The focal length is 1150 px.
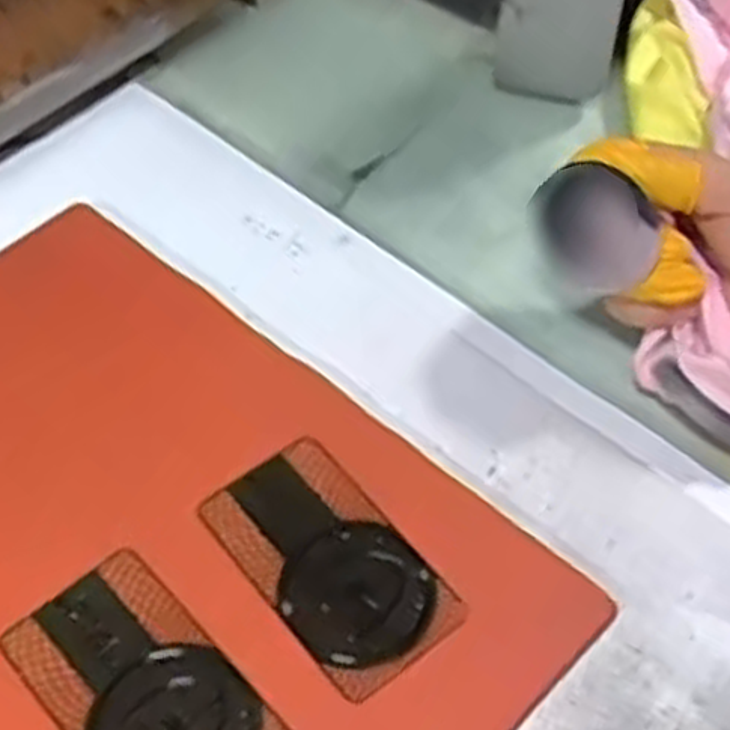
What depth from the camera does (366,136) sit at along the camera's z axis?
1.745 feet

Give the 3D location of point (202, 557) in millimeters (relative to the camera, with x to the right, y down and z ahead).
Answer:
(-52, 62, 380)

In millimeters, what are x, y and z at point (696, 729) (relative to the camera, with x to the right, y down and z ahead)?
(104, 113, 363)

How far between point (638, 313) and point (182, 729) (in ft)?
0.712

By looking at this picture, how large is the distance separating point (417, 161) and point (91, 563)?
9.14 inches

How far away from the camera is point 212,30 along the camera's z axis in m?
0.569

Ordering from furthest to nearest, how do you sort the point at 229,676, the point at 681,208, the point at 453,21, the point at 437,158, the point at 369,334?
the point at 453,21 > the point at 437,158 > the point at 369,334 > the point at 681,208 > the point at 229,676

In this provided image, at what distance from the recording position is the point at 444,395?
43.3 cm

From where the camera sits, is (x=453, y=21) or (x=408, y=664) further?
(x=453, y=21)

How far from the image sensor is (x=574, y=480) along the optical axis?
1.360 feet

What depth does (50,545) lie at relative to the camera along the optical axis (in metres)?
0.380

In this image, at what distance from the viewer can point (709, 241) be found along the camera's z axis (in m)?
0.414

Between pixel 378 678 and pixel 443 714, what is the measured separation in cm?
2.2

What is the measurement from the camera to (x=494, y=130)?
0.536 meters

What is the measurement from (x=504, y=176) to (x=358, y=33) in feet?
0.388

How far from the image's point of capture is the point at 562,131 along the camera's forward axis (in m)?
0.537

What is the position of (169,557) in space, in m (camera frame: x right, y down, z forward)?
(-0.063, 0.062, 0.380)

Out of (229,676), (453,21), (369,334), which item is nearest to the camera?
(229,676)

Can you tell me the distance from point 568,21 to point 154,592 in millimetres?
309

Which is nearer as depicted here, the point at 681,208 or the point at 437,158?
the point at 681,208

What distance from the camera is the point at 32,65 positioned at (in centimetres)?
47.7

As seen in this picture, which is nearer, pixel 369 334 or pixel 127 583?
pixel 127 583

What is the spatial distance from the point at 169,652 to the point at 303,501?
65 millimetres
